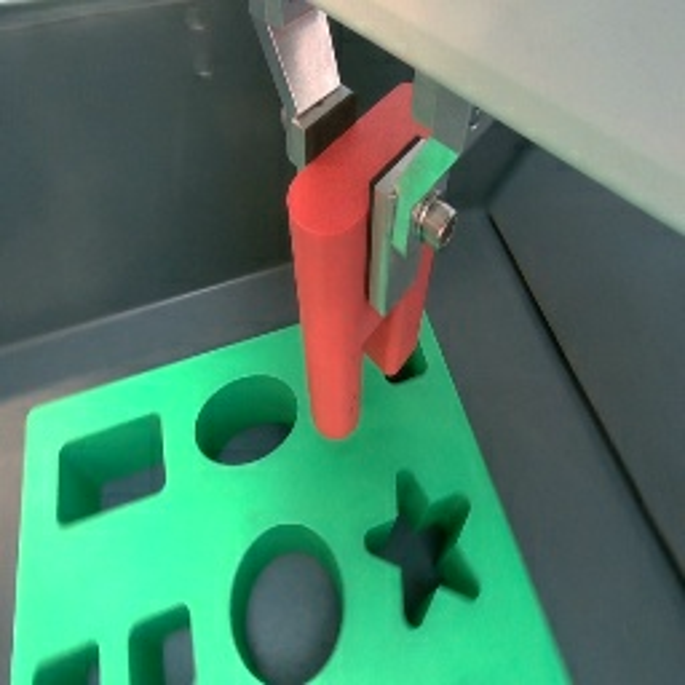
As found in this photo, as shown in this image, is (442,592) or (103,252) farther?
(103,252)

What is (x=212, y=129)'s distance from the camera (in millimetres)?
267

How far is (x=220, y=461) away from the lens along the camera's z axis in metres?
0.27

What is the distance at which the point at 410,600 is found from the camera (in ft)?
0.79

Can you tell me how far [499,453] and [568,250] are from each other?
5.19 inches

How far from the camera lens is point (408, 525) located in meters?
0.26

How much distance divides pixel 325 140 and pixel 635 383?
0.26 metres

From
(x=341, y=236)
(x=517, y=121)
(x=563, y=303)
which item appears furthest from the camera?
(x=563, y=303)

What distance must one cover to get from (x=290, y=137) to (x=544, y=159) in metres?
0.28

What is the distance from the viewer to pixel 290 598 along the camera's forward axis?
0.24 m

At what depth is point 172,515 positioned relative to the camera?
0.684 feet

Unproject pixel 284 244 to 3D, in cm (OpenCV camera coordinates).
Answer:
(-3.9, -5.8, 33.1)

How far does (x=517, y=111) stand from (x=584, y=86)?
11 millimetres

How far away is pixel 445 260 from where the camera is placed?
349 mm

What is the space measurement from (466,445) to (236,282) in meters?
0.20

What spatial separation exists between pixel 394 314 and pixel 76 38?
8.04 inches

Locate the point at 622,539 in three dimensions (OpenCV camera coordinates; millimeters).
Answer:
(182, 94, 262)

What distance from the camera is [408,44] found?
8.2 centimetres

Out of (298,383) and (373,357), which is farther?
(298,383)

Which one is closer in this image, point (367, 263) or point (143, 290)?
point (367, 263)

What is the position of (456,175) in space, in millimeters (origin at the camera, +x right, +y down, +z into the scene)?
(101, -104, 346)

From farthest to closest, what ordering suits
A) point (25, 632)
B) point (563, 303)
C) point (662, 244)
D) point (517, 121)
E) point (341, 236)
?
1. point (563, 303)
2. point (662, 244)
3. point (25, 632)
4. point (341, 236)
5. point (517, 121)

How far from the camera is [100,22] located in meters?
0.22
